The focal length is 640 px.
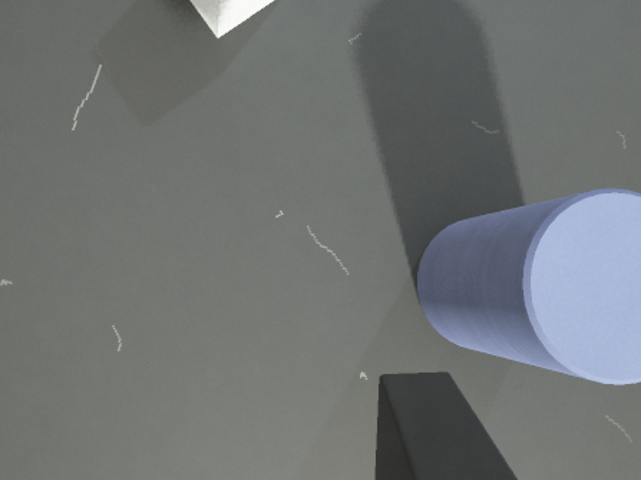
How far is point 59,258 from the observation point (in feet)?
0.556

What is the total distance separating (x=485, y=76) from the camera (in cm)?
19.6

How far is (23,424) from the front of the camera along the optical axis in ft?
0.542

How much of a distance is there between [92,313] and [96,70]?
68mm

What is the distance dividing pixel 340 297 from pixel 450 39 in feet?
0.277

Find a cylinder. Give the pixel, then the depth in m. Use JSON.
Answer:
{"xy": [570, 285], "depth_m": 0.128}

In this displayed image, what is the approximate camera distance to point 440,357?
188 mm

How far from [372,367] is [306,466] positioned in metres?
0.033

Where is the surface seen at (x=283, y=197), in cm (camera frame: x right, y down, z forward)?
(-1.1, -1.2, 18.2)

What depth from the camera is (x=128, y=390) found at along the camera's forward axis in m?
0.171

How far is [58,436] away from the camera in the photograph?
0.167 metres

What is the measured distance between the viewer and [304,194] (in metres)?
0.183

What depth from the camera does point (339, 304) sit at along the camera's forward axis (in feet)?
0.602

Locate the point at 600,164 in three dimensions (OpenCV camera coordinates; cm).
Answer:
(8.5, -2.3, 20.1)
